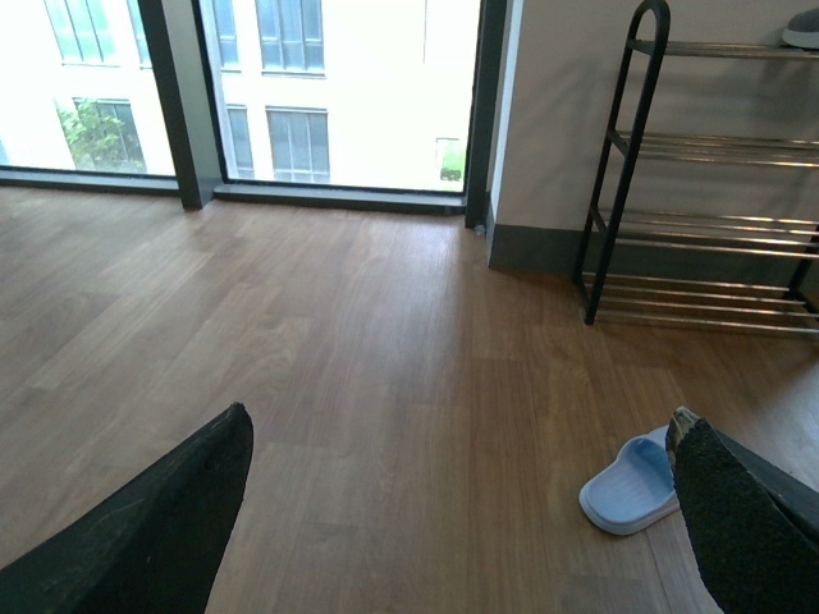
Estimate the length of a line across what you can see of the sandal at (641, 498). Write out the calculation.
Real size ≈ 9.3 cm
Edges: (618, 456), (654, 522)
Size in pixels = √((654 − 618)² + (522 − 456)²) = 75 px
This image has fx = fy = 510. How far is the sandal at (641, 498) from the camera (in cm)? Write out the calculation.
Depth = focal length × real size / size in pixels = 510 × 9.3 / 75 = 63.2 cm
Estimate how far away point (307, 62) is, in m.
1.597
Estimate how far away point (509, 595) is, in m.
0.581
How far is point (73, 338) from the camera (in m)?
0.998
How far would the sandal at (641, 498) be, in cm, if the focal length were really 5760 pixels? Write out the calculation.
Depth = focal length × real size / size in pixels = 5760 × 9.3 / 75 = 714.2 cm
